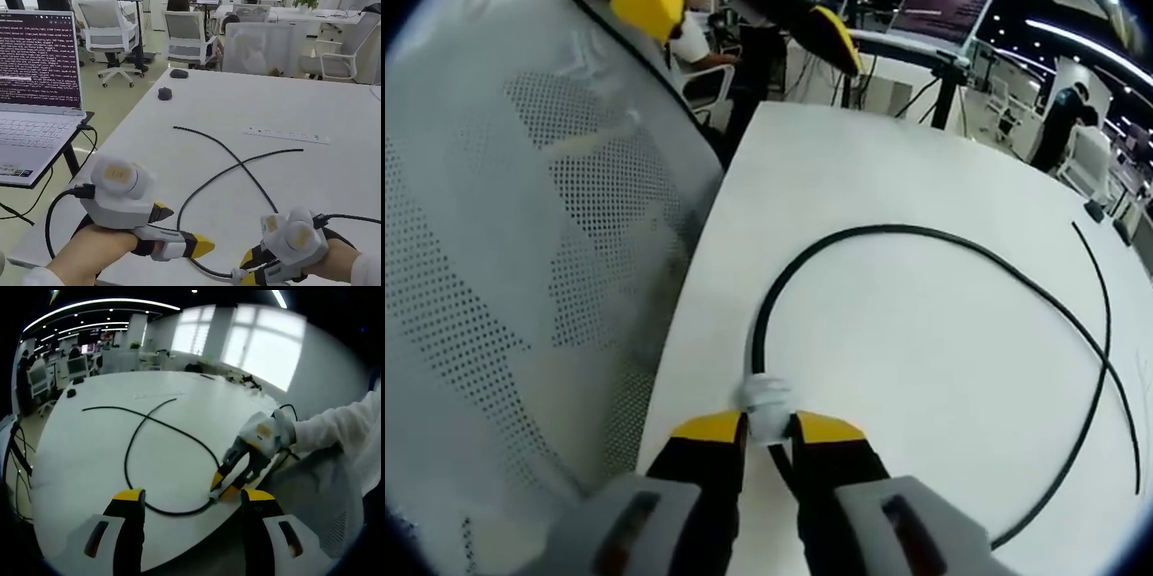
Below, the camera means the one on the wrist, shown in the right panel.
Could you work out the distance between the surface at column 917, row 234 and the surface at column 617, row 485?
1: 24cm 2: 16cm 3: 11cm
1
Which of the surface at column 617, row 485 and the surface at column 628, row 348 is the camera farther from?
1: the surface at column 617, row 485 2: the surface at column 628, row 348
2
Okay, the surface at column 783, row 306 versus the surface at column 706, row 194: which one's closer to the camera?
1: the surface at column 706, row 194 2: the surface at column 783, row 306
2
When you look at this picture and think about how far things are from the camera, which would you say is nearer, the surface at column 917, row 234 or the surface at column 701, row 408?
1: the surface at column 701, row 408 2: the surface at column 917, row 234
1
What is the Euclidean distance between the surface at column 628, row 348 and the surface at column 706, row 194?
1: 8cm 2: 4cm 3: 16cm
3
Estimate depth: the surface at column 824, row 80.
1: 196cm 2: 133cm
2
